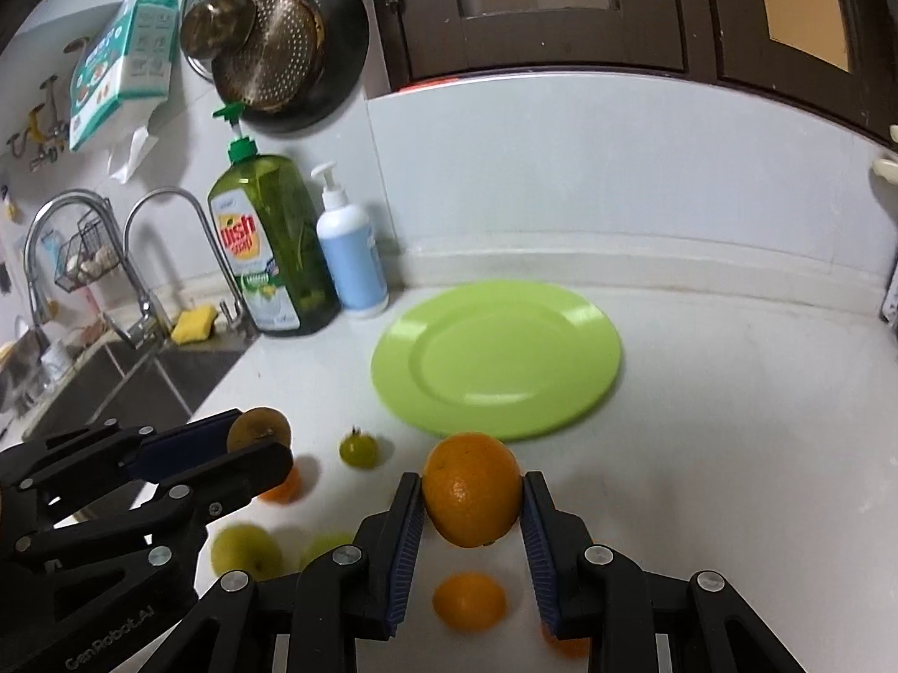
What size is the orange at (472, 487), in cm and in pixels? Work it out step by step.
Actual span ≈ 3.5 cm
Opposite edges: (472, 433), (472, 547)
Span in pixels = 547 − 433 = 114 px
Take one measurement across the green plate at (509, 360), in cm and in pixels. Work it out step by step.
Actual span ≈ 21.7 cm
Opposite edges: (374, 353), (618, 365)
Span in pixels = √((618 − 374)² + (365 − 353)²) = 244 px
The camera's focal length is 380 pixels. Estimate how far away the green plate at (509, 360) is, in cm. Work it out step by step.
Depth = focal length × actual span / span in pixels = 380 × 21.7 / 244 = 33.8 cm
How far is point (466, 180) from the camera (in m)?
0.391
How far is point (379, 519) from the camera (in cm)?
9.5
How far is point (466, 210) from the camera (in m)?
0.416
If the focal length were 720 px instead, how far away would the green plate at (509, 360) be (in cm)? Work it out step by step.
Depth = focal length × actual span / span in pixels = 720 × 21.7 / 244 = 64.0 cm
